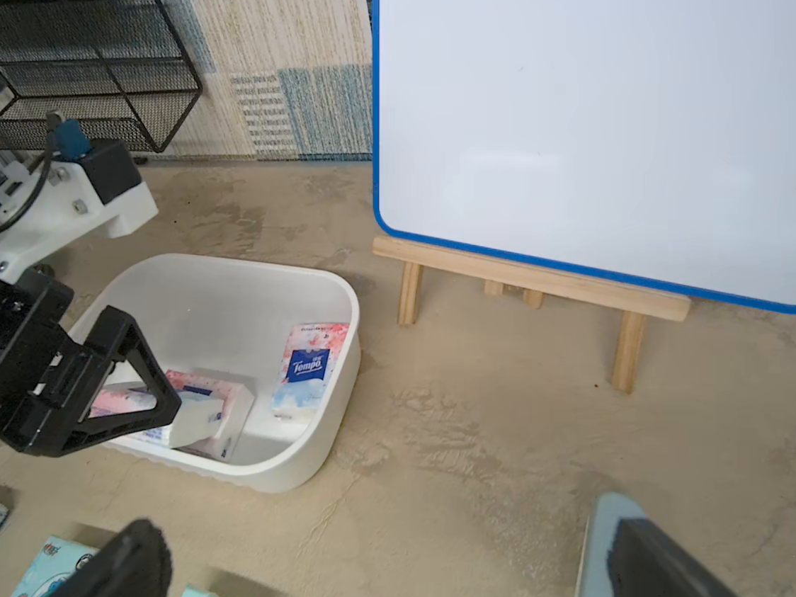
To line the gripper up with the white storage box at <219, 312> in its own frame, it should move 0.17 meters left and 0.15 meters down.
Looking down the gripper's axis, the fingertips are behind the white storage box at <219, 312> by 0.35 meters.
